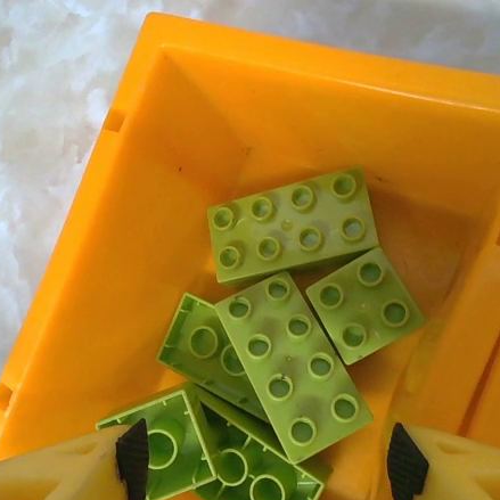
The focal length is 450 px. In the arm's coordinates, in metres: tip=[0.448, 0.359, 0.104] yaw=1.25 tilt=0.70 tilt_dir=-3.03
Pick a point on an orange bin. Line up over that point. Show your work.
Orange bin: at (222, 114)
Spot straight below the gripper: (324, 414)
Error right in the picture ≈ -0.034 m
Error up in the picture ≈ 0.108 m
Picture right, in the arm's axes = (cos(yaw), sin(yaw)) = (cos(1.25), sin(1.25)) = (0.315, 0.949)
Picture up, in the arm's axes = (-sin(yaw), cos(yaw)) = (-0.949, 0.315)
Move = error right × picture right + error up × picture up = -0.034 × (0.315, 0.949) + 0.108 × (-0.949, 0.315) = (-0.113, 0.002) m
New position = tip + move = (0.448, 0.359) + (-0.113, 0.002) = (0.335, 0.361) m
Distance to move = √((-0.113)² + 0.002²) = 0.113 m
Lined up to begin with (within 0.02 m)? 0.113 ≥ 0.02, so no
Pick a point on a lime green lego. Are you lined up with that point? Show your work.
Lime green lego: at (313, 221)
Spot straight below the gripper: (324, 414)
Error right in the picture ≈ -0.004 m
Error up in the picture ≈ 0.068 m
Picture right, in the arm's axes = (cos(yaw), sin(yaw)) = (cos(1.25), sin(1.25)) = (0.315, 0.949)
Picture up, in the arm's axes = (-sin(yaw), cos(yaw)) = (-0.949, 0.315)
Move = error right × picture right + error up × picture up = -0.004 × (0.315, 0.949) + 0.068 × (-0.949, 0.315) = (-0.066, 0.018) m
New position = tip + move = (0.448, 0.359) + (-0.066, 0.018) = (0.382, 0.377) m
Distance to move = √((-0.066)² + 0.018²) = 0.068 m
Lined up (within 0.02 m)? 0.068 ≥ 0.02, so no
